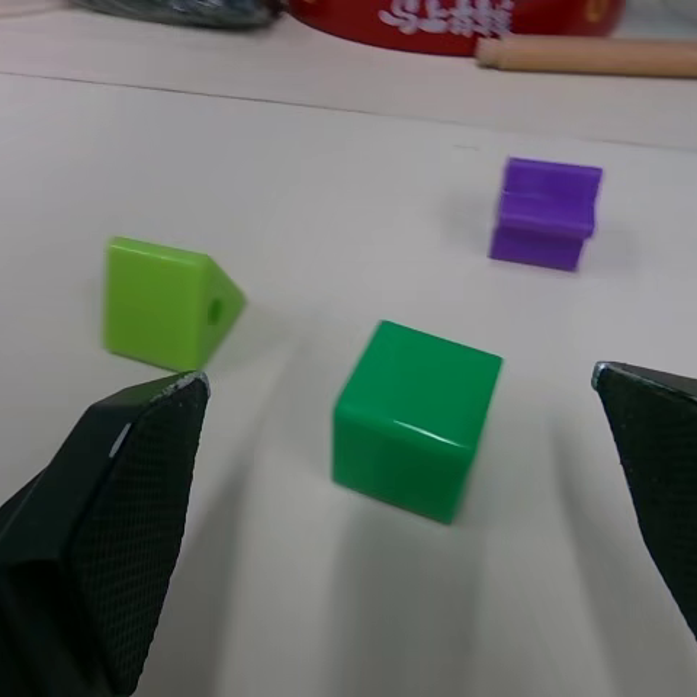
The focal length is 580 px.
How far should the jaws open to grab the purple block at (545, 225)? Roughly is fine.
3 centimetres
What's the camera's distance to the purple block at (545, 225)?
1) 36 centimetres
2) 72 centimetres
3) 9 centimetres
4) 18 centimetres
4
